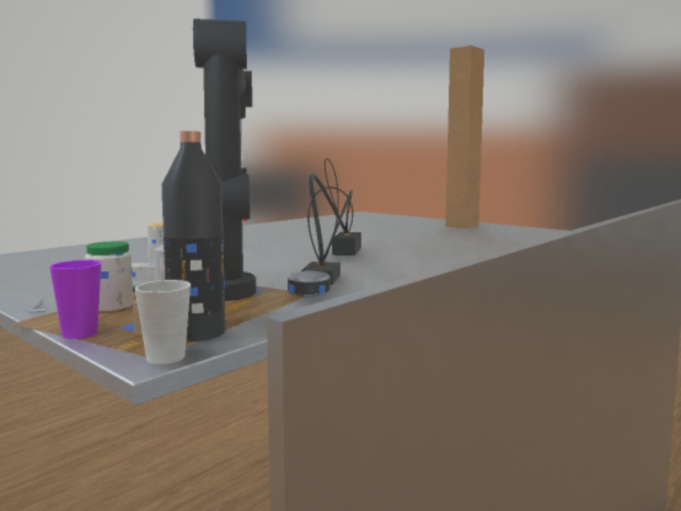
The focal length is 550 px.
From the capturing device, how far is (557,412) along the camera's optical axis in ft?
3.310

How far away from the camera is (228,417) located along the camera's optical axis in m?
2.602

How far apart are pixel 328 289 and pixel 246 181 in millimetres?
269

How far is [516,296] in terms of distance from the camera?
821 millimetres

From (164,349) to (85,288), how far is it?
19.2 centimetres

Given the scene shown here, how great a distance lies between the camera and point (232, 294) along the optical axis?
1.059 meters

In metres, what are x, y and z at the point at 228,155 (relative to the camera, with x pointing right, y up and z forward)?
(-0.214, 0.190, 1.042)

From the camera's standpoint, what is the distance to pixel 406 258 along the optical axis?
4.878ft

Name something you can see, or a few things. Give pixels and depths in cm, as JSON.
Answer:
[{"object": "jar", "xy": [113, 274], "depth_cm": 96.8}, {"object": "bottle", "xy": [196, 236], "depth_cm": 80.7}, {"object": "cup", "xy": [76, 296], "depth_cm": 83.2}, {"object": "can", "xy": [309, 284], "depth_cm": 108.3}]

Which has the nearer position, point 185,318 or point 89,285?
point 185,318

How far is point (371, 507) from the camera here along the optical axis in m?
0.600

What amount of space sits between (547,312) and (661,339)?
94.7 centimetres

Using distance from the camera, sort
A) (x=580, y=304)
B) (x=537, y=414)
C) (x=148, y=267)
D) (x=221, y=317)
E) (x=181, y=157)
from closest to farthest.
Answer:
(x=181, y=157)
(x=221, y=317)
(x=537, y=414)
(x=580, y=304)
(x=148, y=267)

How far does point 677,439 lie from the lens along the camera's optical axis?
2.388m

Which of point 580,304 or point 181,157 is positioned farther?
point 580,304

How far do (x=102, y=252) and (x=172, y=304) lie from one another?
305mm

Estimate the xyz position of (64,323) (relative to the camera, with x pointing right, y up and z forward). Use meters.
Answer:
(-0.415, -0.102, 0.843)

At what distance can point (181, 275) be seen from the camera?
816mm
